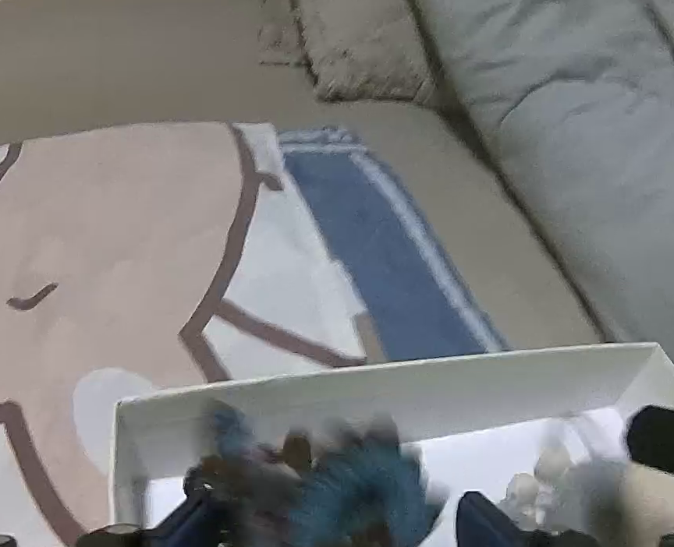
| closer to camera (the point at (47, 502) vs the point at (299, 168)) | the point at (47, 502) |
| the point at (613, 152) depth | 38 cm |
| 3D distance between the point at (299, 168) and the point at (613, 152) | 23 cm |
| viewer distance to the point at (513, 5) | 46 cm |
